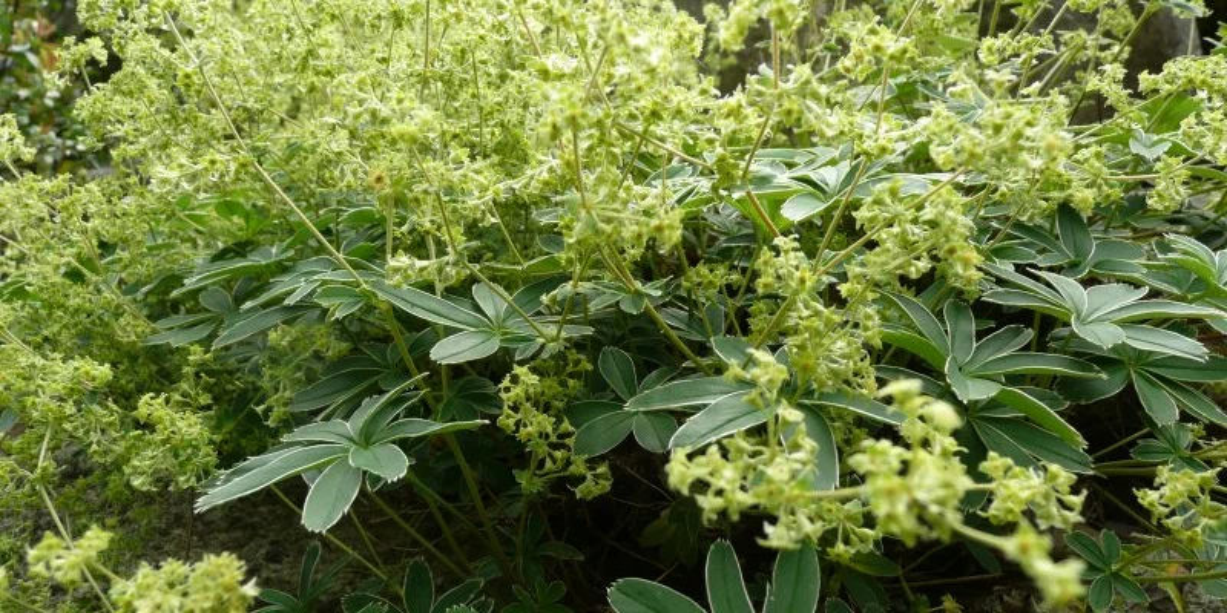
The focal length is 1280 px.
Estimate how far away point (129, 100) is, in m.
0.376
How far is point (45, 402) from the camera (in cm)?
31.3
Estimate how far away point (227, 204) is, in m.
0.407
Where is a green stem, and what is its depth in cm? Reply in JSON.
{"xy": [479, 504], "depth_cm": 33.8}
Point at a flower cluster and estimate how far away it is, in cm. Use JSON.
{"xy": [549, 425], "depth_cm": 30.2}
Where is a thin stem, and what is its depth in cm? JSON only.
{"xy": [252, 157], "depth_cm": 31.6}
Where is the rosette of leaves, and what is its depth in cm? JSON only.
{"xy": [335, 457], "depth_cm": 28.7}
